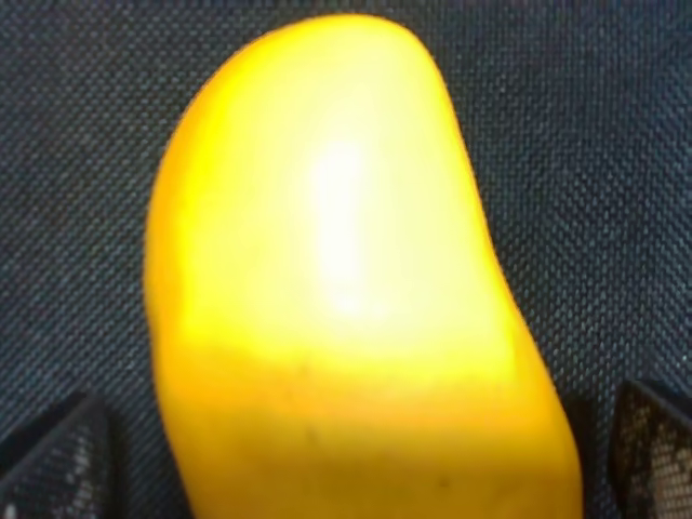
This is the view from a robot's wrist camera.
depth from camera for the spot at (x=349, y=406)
roughly 8.5 cm
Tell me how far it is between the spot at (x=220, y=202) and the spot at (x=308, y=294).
roughly 1.9 cm
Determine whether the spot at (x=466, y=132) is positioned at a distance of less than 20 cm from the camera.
yes
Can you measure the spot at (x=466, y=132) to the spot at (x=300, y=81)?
roughly 4.7 cm
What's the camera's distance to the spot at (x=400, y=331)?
roughly 8.6 cm
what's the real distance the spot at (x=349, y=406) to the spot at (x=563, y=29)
roughly 8.9 cm
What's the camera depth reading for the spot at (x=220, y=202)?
roughly 9.3 cm
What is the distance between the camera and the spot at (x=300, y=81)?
roughly 9.6 cm
